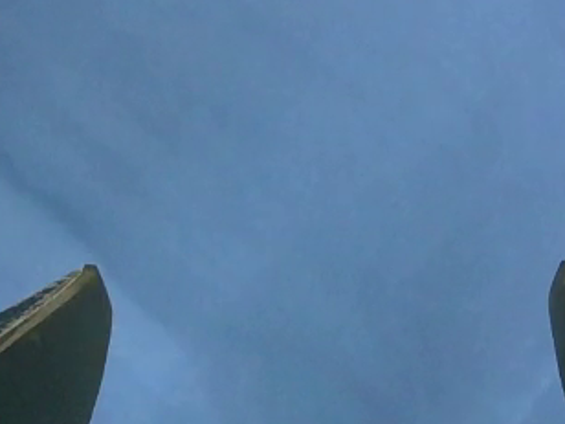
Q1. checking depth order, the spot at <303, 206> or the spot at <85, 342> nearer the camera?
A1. Closer: the spot at <85, 342>

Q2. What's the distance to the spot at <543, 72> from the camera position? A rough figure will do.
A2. 378 millimetres.

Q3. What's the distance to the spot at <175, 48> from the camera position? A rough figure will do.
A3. 358 millimetres from the camera.

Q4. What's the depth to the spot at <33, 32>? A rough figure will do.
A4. The spot at <33, 32> sits about 352 millimetres away.

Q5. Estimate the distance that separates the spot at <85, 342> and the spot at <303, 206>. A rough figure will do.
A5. Somewhere around 220 millimetres.

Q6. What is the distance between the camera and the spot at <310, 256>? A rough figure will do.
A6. Maybe 348 millimetres.

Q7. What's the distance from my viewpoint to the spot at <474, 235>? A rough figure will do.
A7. That's 358 millimetres.

